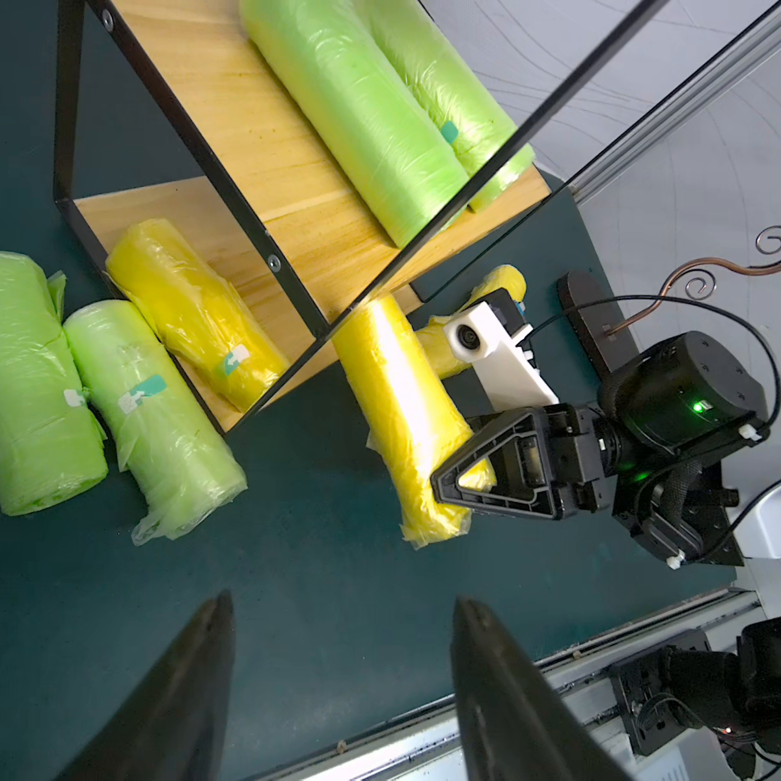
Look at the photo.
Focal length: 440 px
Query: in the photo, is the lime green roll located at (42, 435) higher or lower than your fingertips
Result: Higher
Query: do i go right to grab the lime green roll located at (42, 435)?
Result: No
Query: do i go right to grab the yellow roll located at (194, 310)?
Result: No
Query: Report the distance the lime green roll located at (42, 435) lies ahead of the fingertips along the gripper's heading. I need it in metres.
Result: Approximately 0.125 m
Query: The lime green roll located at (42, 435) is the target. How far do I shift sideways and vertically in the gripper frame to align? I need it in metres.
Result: 0.155 m to the left / 0.038 m down
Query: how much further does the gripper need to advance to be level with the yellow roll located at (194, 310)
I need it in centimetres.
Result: Approximately 20.6 cm
